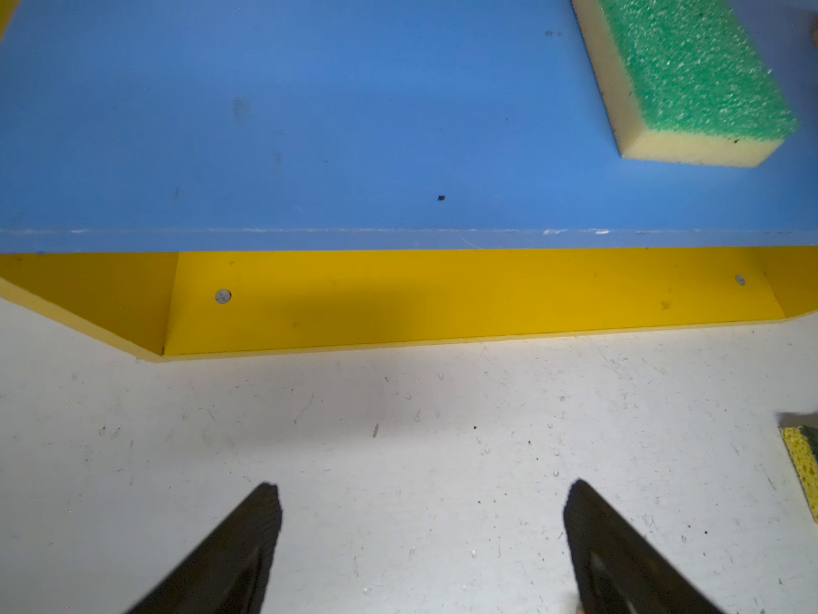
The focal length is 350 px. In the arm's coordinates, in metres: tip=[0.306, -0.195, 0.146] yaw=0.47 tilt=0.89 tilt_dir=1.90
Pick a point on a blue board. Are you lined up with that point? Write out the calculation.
Blue board: at (164, 124)
Where the gripper would land, going straight down: (380, 479)
Error right in the picture: about -0.087 m
Error up in the picture: about 0.107 m
Picture right, in the arm's axes = (cos(yaw), sin(yaw)) = (cos(0.47), sin(0.47)) = (0.892, 0.453)
Picture up, in the arm's axes = (-sin(yaw), cos(yaw)) = (-0.453, 0.892)
Move = error right * picture right + error up * picture up = -0.087 * (0.892, 0.453) + 0.107 * (-0.453, 0.892) = (-0.126, 0.056) m
Goal = tip + move = (0.306, -0.195) + (-0.126, 0.056) = (0.180, -0.139) m
Length of the move = sqrt((-0.126)^2 + 0.056^2) = 0.138 m
Lined up (within 0.02 m)? 0.138 >= 0.02, so no
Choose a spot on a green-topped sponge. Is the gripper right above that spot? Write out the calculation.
Green-topped sponge: at (693, 99)
Where the gripper would land, going straight down: (380, 479)
Error right in the picture: about 0.106 m
Error up in the picture: about 0.130 m
Picture right, in the arm's axes = (cos(yaw), sin(yaw)) = (cos(0.47), sin(0.47)) = (0.892, 0.453)
Picture up, in the arm's axes = (-sin(yaw), cos(yaw)) = (-0.453, 0.892)
Move = error right * picture right + error up * picture up = 0.106 * (0.892, 0.453) + 0.130 * (-0.453, 0.892) = (0.036, 0.164) m
Goal = tip + move = (0.306, -0.195) + (0.036, 0.164) = (0.342, -0.031) m
Length of the move = sqrt(0.036^2 + 0.164^2) = 0.168 m
Lined up (within 0.02 m)? 0.168 >= 0.02, so no
